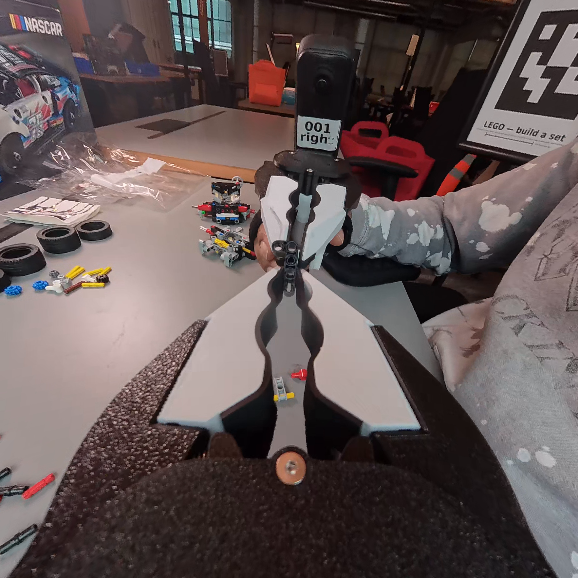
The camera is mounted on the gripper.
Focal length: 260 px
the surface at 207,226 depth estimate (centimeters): 48.1
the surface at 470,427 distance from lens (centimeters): 6.2
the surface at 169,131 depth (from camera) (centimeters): 89.5
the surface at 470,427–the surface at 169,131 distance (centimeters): 109.3
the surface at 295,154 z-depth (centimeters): 25.8
